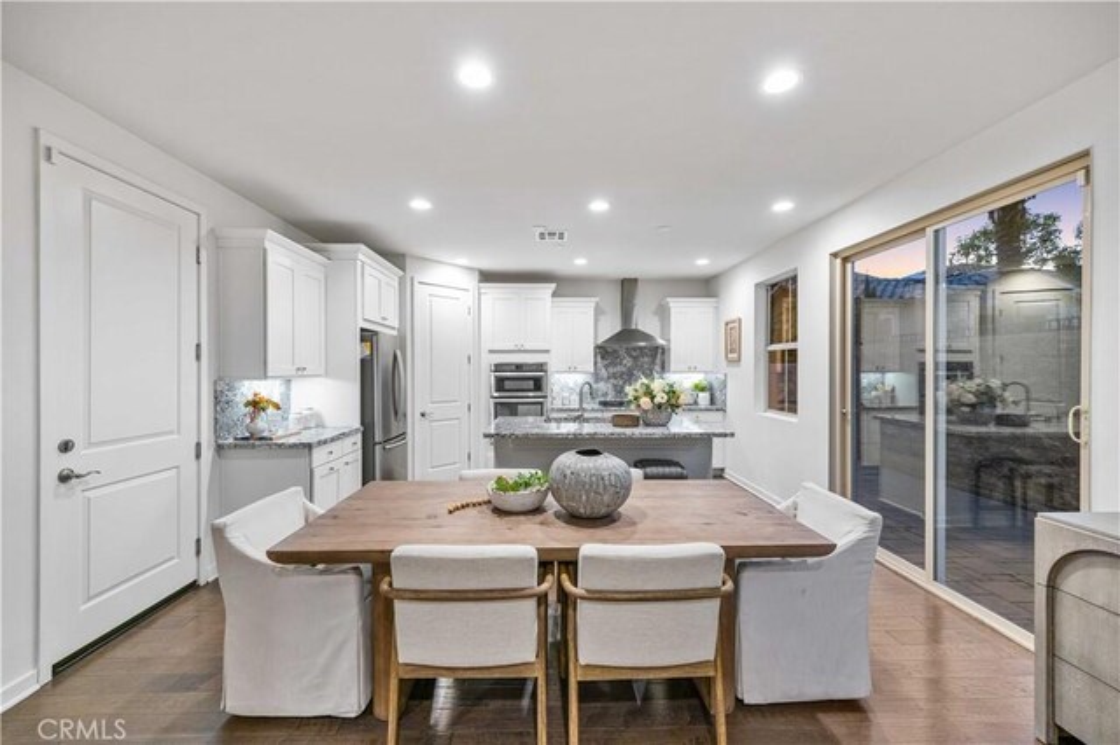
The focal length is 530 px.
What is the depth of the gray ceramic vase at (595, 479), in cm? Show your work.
Edge pixels: (548, 484), (632, 484)
Physical span: about 33.5 cm
Apparent span = 632 - 548 = 84 px
Distance from the camera = focal length * physical span / apparent span = 530 * 33.5 / 84 = 211.4 cm
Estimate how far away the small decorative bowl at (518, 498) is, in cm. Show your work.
Edge pixels: (488, 499), (548, 496)
Physical span: about 24.8 cm
Apparent span = sqrt((548 - 488)^2 + (499 - 496)^2) = 60 px
Distance from the camera = focal length * physical span / apparent span = 530 * 24.8 / 60 = 219.1 cm
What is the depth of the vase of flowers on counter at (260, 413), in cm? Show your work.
Edge pixels: (259, 391), (259, 438)
Physical span: about 31.7 cm
Apparent span = 438 - 391 = 47 px
Distance from the camera = focal length * physical span / apparent span = 530 * 31.7 / 47 = 357.5 cm
